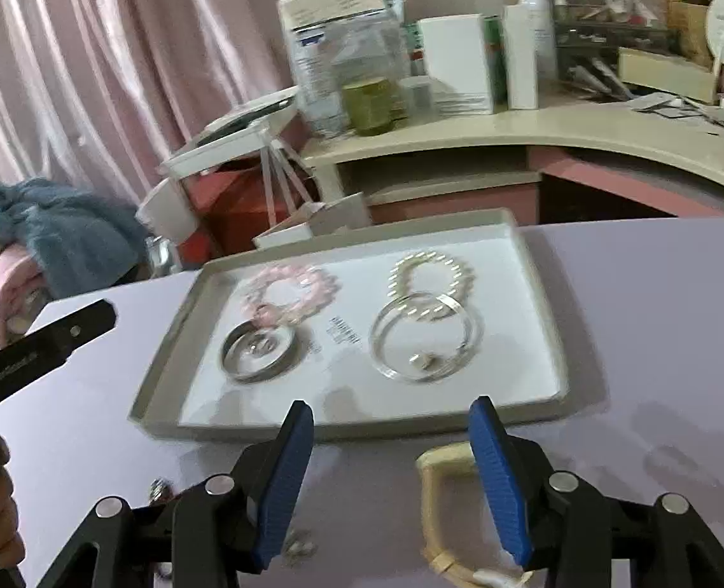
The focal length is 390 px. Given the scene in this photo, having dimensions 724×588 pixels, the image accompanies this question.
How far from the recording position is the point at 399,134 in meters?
0.62

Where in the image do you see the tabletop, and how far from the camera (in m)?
(710, 405), 0.160 m

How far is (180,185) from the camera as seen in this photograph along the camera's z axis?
2.115 feet

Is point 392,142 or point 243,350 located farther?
point 392,142

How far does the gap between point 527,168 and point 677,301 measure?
0.46 metres

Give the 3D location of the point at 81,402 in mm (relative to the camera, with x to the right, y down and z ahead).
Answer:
(-298, 108, 323)

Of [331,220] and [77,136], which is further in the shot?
[77,136]

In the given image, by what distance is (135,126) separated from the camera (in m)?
0.91

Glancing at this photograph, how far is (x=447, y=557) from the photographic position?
0.466 feet

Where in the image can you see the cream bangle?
(444, 506)

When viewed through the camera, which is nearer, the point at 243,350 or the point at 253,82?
the point at 243,350

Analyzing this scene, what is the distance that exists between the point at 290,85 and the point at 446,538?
98.8 cm

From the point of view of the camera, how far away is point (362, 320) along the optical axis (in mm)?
297

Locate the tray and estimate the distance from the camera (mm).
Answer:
[545,334], 225 mm

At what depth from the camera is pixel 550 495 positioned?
0.07m

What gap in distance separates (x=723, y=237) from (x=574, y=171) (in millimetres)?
331

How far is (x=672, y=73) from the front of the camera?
50.6 centimetres

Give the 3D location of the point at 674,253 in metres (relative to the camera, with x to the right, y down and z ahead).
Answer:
(0.265, -0.038, 0.256)

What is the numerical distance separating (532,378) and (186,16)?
1100 mm

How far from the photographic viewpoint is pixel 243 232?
2.356ft
